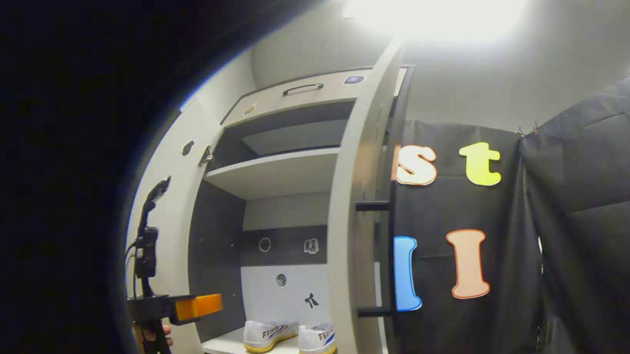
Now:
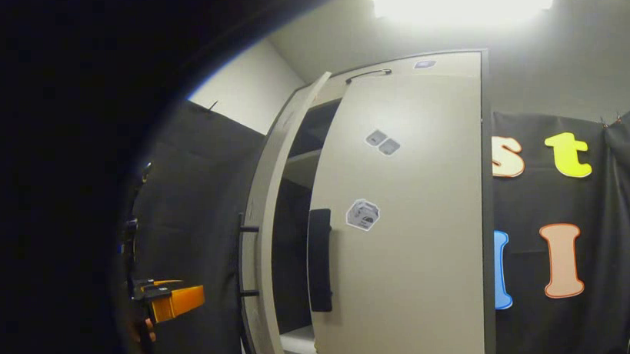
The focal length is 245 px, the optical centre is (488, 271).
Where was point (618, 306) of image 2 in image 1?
[524, 305]
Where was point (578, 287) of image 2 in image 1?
[484, 288]
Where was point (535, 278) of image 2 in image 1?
[442, 280]
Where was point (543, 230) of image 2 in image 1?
[450, 235]
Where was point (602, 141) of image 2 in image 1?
[516, 151]
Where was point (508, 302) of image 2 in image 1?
[417, 304]
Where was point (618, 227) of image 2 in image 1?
[523, 232]
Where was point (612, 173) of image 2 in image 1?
[521, 181]
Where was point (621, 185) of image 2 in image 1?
[528, 192]
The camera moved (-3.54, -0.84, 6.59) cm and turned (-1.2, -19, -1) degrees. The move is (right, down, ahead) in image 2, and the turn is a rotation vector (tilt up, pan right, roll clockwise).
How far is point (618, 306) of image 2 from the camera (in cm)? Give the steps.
In image 1: (524, 305)
Lens distortion: too large to triangulate
Depth ≈ 87.6 cm
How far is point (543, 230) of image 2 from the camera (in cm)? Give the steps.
In image 1: (450, 235)
Lens distortion: too large to triangulate
Depth ≈ 91.0 cm
